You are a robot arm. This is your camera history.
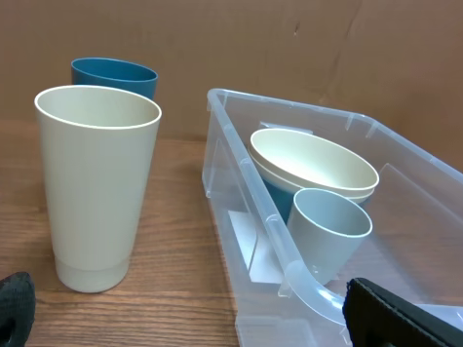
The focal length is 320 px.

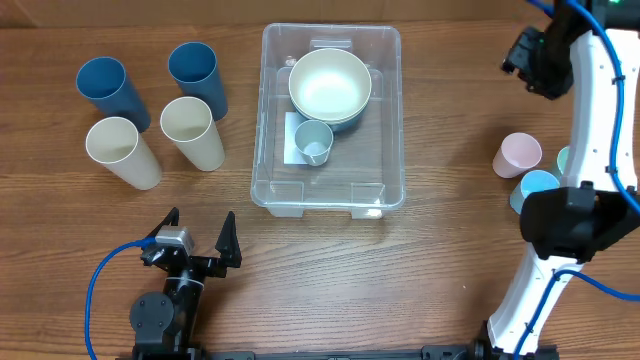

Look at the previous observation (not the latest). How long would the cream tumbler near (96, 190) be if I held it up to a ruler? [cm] ~17.8 centimeters
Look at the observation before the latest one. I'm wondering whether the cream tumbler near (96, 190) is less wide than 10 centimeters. yes
